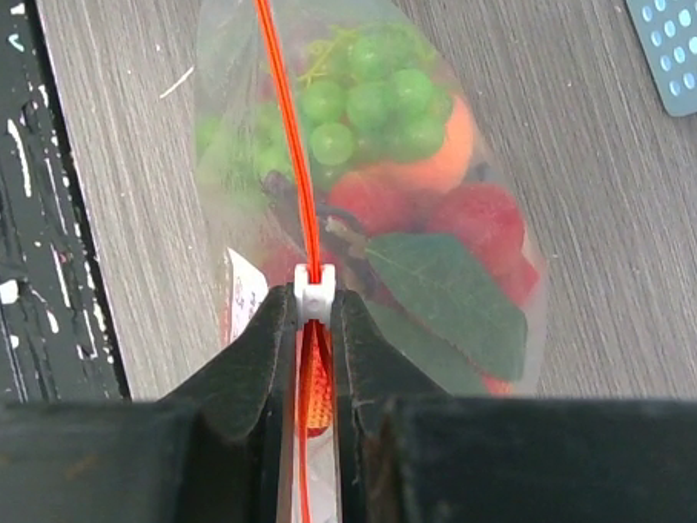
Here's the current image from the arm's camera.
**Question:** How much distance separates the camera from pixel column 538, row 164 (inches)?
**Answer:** 14.2 inches

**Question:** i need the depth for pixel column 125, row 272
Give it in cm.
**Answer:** 36.5 centimetres

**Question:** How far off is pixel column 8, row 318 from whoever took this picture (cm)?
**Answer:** 36.6 centimetres

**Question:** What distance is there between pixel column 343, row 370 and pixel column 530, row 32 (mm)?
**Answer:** 325 millimetres

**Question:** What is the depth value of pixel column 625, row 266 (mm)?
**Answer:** 363 millimetres

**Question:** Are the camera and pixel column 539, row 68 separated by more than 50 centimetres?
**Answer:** no

